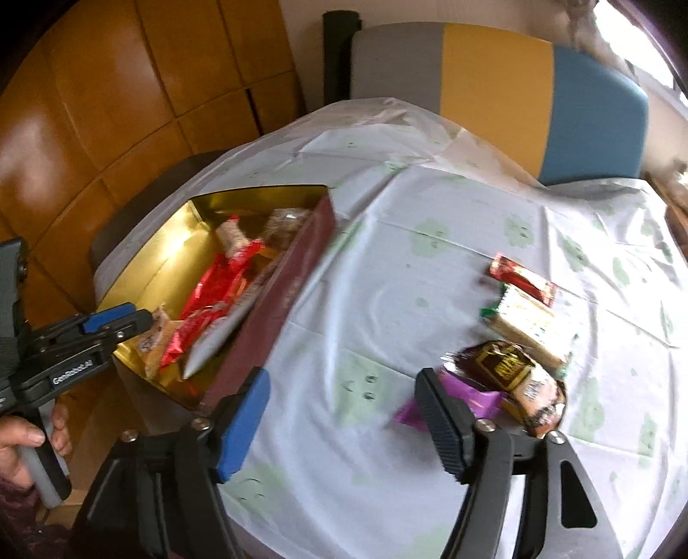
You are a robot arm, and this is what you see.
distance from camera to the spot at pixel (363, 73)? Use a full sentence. From where the picture was taken, the spot at pixel (363, 73) is about 73.5 centimetres away.
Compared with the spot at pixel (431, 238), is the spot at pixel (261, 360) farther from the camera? nope
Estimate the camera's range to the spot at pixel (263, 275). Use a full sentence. The distance between the lens and the spot at pixel (263, 275) is 26.2 centimetres.
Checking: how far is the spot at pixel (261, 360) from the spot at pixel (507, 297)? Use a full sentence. The direct distance between the spot at pixel (261, 360) and the spot at pixel (507, 297) works out to 23.5 centimetres.
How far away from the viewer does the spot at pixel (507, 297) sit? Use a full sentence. In this image, the depth of the spot at pixel (507, 297) is roughly 21.7 centimetres.
